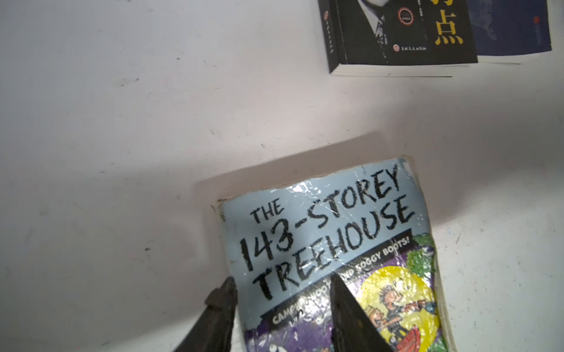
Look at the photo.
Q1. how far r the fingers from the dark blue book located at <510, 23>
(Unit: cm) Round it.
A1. 36 cm

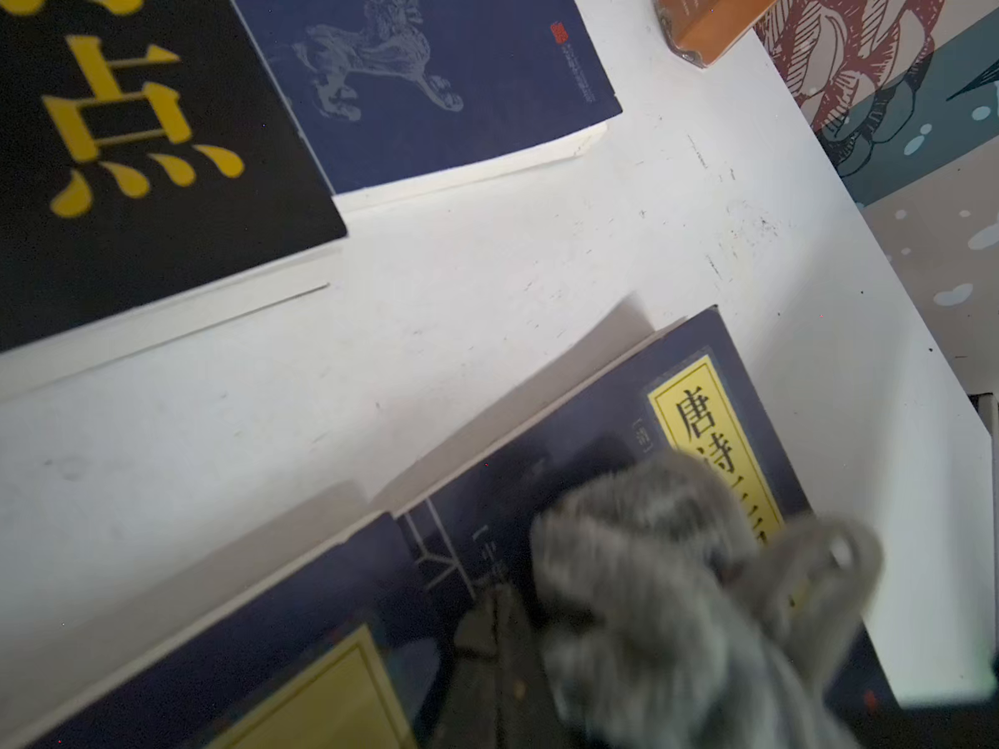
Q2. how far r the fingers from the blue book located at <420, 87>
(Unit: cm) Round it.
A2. 14 cm

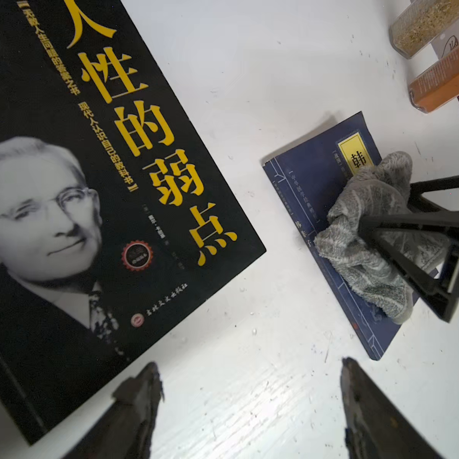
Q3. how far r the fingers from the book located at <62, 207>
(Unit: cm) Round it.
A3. 12 cm

